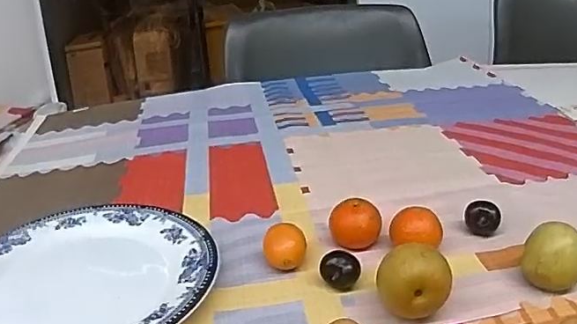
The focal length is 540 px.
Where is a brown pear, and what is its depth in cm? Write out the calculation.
Position in the image: (414, 281)
Edge pixels: (386, 309), (441, 253)
Apparent span = sqrt((441 - 386)^2 + (309 - 253)^2) = 78 px
Physical span: about 4.8 cm
Distance = focal length * physical span / apparent span = 540 * 4.8 / 78 = 33.2 cm
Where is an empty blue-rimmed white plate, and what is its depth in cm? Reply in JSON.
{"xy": [82, 285], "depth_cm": 39.3}
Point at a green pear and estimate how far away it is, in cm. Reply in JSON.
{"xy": [553, 256], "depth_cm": 31.9}
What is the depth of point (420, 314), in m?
0.317
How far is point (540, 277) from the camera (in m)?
0.326
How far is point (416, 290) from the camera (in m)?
0.311
